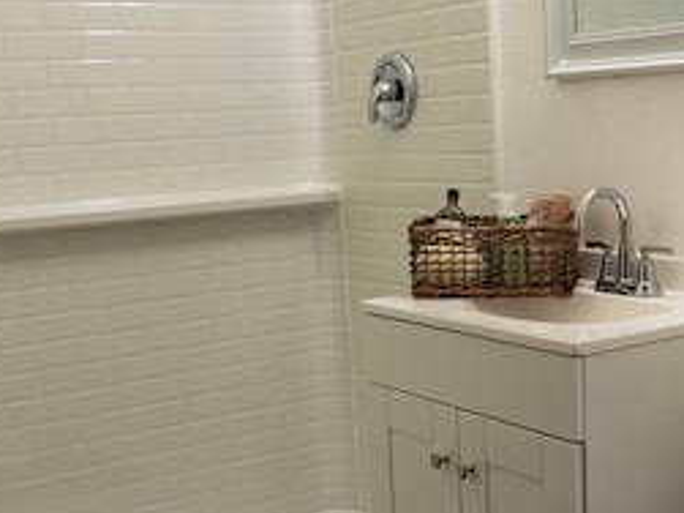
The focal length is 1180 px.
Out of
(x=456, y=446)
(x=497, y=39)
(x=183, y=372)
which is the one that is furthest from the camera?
(x=183, y=372)

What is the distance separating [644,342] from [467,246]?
1.65 ft

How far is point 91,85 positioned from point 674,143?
1.49m

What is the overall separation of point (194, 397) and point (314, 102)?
87 centimetres

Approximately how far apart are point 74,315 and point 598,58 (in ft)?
4.80

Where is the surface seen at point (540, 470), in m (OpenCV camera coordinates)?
(0.34, 0.36, 1.95)

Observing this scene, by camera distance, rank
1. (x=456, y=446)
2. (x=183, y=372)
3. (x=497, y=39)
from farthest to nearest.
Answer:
(x=183, y=372) → (x=497, y=39) → (x=456, y=446)

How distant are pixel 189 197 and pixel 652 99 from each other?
4.36ft

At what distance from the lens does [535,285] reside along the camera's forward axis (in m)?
2.27

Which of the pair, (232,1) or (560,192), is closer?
(560,192)

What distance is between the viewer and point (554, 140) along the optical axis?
8.23ft

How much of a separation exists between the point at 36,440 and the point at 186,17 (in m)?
1.14

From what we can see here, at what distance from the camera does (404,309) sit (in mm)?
2272

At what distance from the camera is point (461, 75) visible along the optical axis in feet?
8.93

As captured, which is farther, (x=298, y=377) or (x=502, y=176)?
(x=298, y=377)

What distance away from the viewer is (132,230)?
308cm

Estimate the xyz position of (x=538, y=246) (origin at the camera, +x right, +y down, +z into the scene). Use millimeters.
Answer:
(381, -18, 2265)

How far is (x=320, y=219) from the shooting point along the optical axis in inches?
131

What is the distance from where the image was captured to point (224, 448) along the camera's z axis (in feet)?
10.7

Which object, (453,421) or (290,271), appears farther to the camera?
(290,271)

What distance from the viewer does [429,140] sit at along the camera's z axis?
2.87m

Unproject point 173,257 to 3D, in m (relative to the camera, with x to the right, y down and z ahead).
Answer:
(-0.44, 0.01, 3.15)

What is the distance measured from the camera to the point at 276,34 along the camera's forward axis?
3241 millimetres
